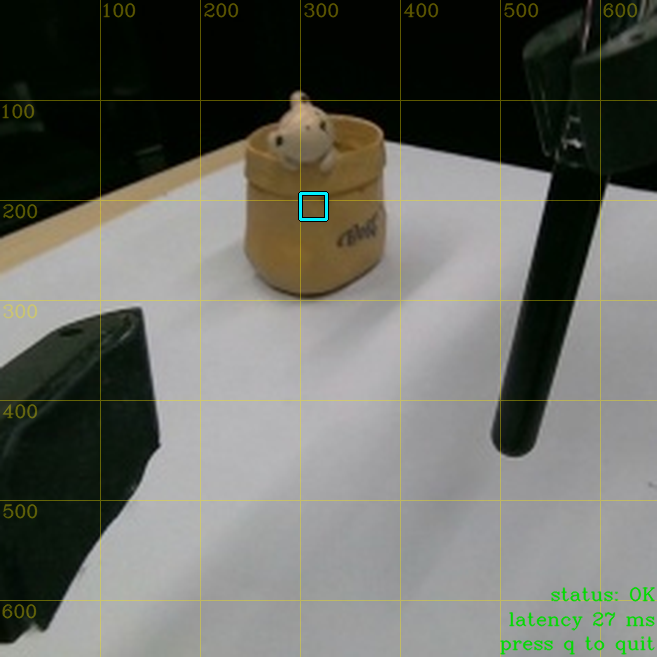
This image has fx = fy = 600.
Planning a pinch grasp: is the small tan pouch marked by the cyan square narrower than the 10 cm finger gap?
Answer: yes
